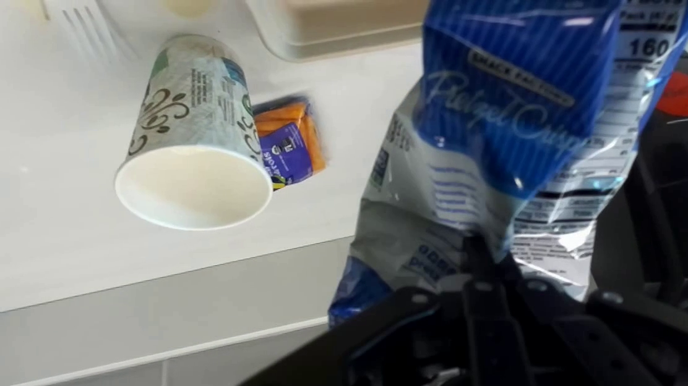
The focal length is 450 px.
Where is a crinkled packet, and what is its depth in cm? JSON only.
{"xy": [507, 155], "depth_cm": 12.9}
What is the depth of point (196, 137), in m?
0.258
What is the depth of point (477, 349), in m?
0.092
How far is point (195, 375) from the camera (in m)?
0.541
